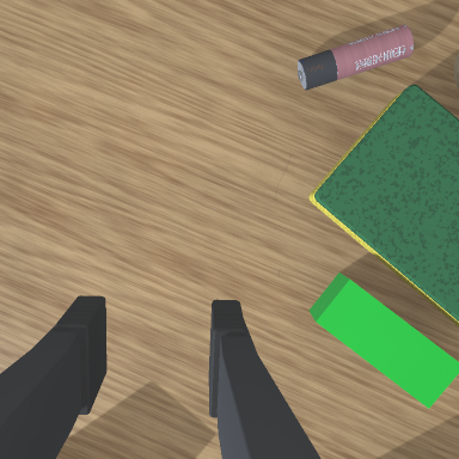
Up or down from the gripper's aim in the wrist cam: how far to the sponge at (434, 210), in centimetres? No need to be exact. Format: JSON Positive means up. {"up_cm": 2}
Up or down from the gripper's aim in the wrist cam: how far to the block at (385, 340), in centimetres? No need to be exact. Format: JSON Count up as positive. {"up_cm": -4}
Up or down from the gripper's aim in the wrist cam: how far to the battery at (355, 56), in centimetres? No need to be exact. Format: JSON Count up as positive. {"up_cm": 8}
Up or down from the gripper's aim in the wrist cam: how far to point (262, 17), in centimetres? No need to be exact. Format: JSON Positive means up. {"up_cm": 11}
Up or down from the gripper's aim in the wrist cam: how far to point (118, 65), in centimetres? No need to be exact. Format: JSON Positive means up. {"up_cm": 8}
